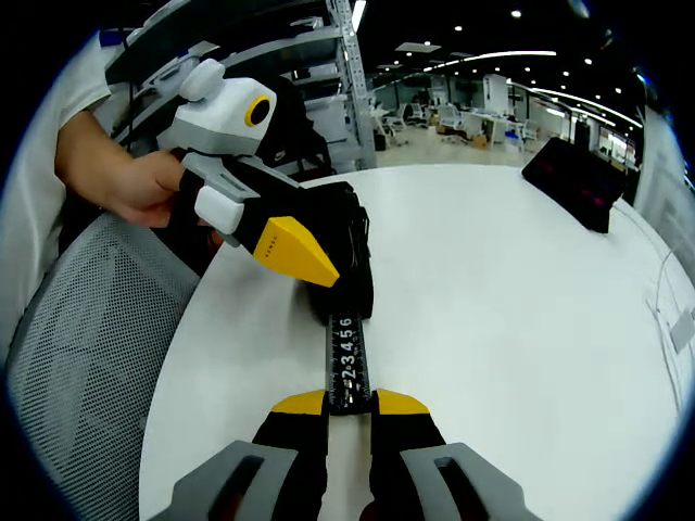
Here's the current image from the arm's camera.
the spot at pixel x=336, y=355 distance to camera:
133 millimetres
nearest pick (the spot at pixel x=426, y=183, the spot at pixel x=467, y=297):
the spot at pixel x=467, y=297
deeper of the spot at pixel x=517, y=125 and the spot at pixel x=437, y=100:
the spot at pixel x=437, y=100
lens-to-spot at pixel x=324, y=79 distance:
1475 millimetres
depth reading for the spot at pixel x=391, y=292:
189 millimetres
